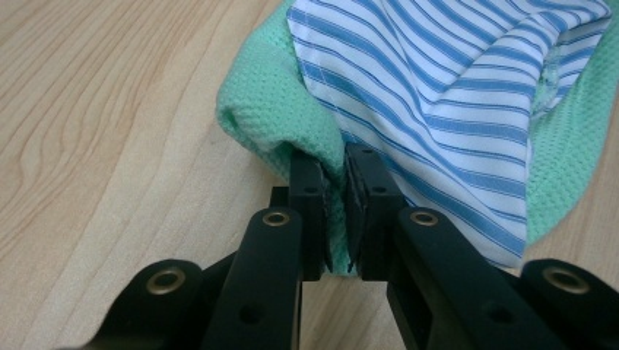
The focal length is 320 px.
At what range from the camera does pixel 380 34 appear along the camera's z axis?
0.120 metres

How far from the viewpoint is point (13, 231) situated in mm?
114

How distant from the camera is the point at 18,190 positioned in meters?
0.119

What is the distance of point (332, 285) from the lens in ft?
0.354

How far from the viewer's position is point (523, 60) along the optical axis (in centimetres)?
11.6

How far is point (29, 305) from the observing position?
4.13 inches

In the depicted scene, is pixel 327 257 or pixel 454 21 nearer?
pixel 327 257

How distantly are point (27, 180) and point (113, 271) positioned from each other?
0.053 m

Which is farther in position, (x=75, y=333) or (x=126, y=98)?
(x=126, y=98)

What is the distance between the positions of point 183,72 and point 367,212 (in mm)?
107

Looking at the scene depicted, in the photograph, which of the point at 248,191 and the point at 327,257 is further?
the point at 248,191

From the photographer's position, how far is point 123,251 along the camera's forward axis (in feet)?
0.365

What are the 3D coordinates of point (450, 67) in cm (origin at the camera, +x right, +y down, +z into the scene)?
(5.7, -4.4, 12.8)

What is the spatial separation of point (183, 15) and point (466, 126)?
135 millimetres

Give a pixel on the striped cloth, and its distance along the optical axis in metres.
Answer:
[451, 94], 0.120 metres

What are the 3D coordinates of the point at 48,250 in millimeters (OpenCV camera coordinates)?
(-92, 27, 111)

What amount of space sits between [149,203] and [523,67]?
0.480 ft

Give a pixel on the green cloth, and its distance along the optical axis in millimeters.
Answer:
[270,131], 91 millimeters

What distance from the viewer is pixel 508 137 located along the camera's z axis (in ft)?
0.346
